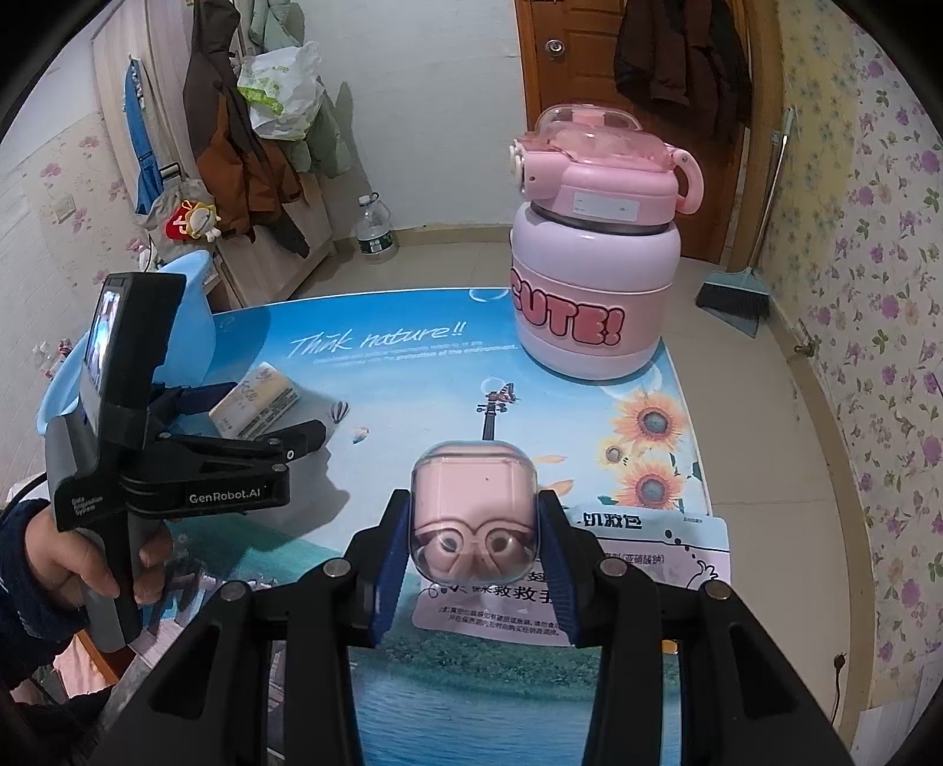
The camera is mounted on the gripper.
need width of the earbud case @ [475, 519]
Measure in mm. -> Around 38 mm.
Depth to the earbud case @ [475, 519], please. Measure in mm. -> Around 101 mm.
